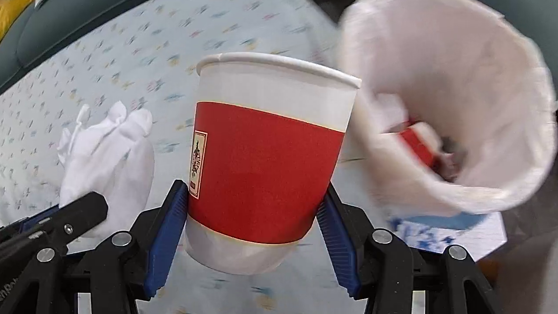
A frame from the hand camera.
- Is it the table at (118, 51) or the red paper cup that's closer to the camera?
- It looks like the red paper cup is nearer.
- The red paper cup — how wide is it in reality? Roughly is fine.
- Probably around 2 inches.
- Quick one: depth of the lined bin? Roughly is fine.
- It's 14 inches away.
